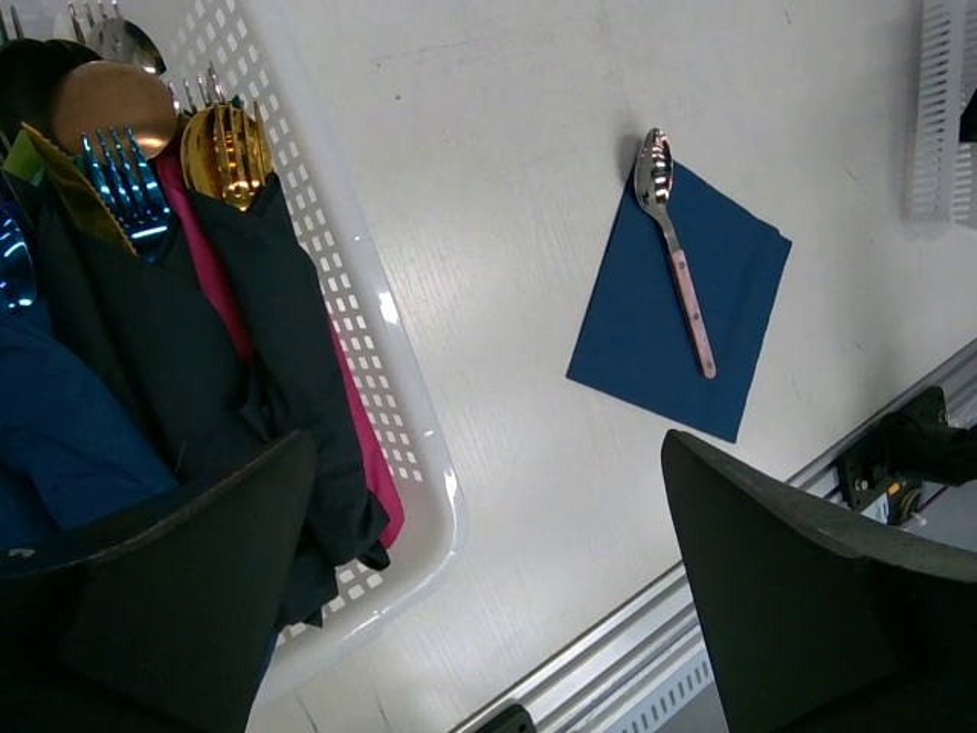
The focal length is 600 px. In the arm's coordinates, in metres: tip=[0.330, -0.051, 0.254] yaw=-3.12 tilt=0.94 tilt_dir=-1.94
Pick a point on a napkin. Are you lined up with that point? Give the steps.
Napkin: pixel (635, 355)
Where the gripper would land if lowered vertically: (342, 399)
Offset right in the image ≈ 0.254 m
Offset up in the image ≈ 0.019 m
Image right, in the arm's axes = (cos(yaw), sin(yaw)) = (cos(-3.12), sin(-3.12)) = (-1.000, -0.022)
Image up, in the arm's axes = (-sin(yaw), cos(yaw)) = (0.022, -1.000)
Move = offset right × image right + offset up × image up = 0.254 × (-1.000, -0.022) + 0.019 × (0.022, -1.000) = (-0.254, -0.025) m
Goal = tip + move = (0.330, -0.051) + (-0.254, -0.025) = (0.076, -0.076) m
Distance to move = √((-0.254)² + (-0.025)²) = 0.255 m
Lined up (within 0.02 m)? 0.255 ≥ 0.02, so no
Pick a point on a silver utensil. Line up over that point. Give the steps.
Silver utensil: pixel (657, 167)
Where the gripper would land if lowered vertically: (342, 399)
Offset right in the image ≈ 0.250 m
Offset up in the image ≈ 0.159 m
Image right, in the arm's axes = (cos(yaw), sin(yaw)) = (cos(-3.12), sin(-3.12)) = (-1.000, -0.022)
Image up, in the arm's axes = (-sin(yaw), cos(yaw)) = (0.022, -1.000)
Move = offset right × image right + offset up × image up = 0.250 × (-1.000, -0.022) + 0.159 × (0.022, -1.000) = (-0.247, -0.165) m
Goal = tip + move = (0.330, -0.051) + (-0.247, -0.165) = (0.083, -0.216) m
Distance to move = √((-0.247)² + (-0.165)²) = 0.297 m
Already lined up (within 0.02 m)? 0.297 ≥ 0.02, so no
